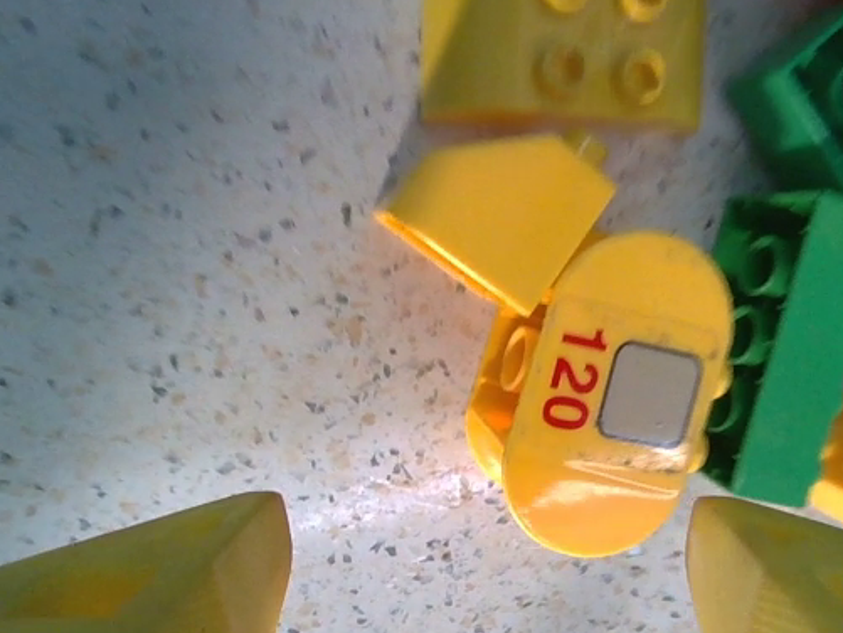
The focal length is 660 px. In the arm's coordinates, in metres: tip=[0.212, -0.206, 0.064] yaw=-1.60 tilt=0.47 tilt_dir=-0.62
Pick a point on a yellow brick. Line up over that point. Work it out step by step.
Yellow brick: at (539, 31)
Going straight down, the gripper lands at: (420, 423)
Error right in the image ≈ 0.020 m
Error up in the image ≈ 0.080 m
Image right, in the arm's axes = (cos(yaw), sin(yaw)) = (cos(-1.60), sin(-1.60)) = (-0.029, -1.000)
Image up, in the arm's axes = (-sin(yaw), cos(yaw)) = (1.000, -0.029)
Move = error right * image right + error up * image up = 0.020 * (-0.029, -1.000) + 0.080 * (1.000, -0.029) = (0.079, -0.022) m
Goal = tip + move = (0.212, -0.206) + (0.079, -0.022) = (0.291, -0.228) m
Distance to move = sqrt(0.079^2 + (-0.022)^2) = 0.082 m
Already lined up (within 0.02 m)? 0.082 >= 0.02, so no
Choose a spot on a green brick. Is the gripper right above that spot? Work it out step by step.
Green brick: at (801, 258)
Going straight down, the gripper lands at: (420, 423)
Error right in the image ≈ 0.071 m
Error up in the image ≈ 0.037 m
Image right, in the arm's axes = (cos(yaw), sin(yaw)) = (cos(-1.60), sin(-1.60)) = (-0.029, -1.000)
Image up, in the arm's axes = (-sin(yaw), cos(yaw)) = (1.000, -0.029)
Move = error right * image right + error up * image up = 0.071 * (-0.029, -1.000) + 0.037 * (1.000, -0.029) = (0.035, -0.072) m
Goal = tip + move = (0.212, -0.206) + (0.035, -0.072) = (0.247, -0.278) m
Distance to move = sqrt(0.035^2 + (-0.072)^2) = 0.080 m
Lined up (within 0.02 m)? 0.080 >= 0.02, so no
